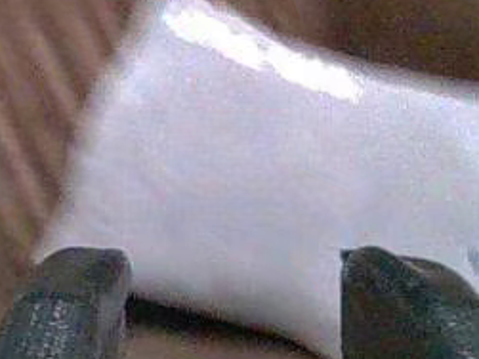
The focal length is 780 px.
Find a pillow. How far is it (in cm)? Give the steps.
Position in the image: (239, 153)
Opposite edges: (312, 350), (398, 71)
Apparent span = sqrt((398 - 312)^2 + (350 - 71)^2) = 292 px
Physical span ≈ 21.7 cm
Depth = focal length * physical span / apparent span = 780 * 21.7 / 292 = 58.0 cm
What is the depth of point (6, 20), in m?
0.640
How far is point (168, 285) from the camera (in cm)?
59.7
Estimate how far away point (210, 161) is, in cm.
57.3
